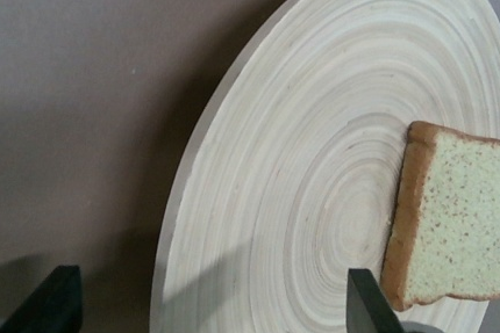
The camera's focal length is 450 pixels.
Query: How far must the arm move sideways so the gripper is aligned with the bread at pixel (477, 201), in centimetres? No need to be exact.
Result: right by 16 centimetres
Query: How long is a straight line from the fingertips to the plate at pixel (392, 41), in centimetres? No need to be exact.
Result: 15 centimetres
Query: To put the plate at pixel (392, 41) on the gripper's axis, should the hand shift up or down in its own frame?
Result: up
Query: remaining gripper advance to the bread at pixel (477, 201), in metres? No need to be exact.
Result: 0.12 metres
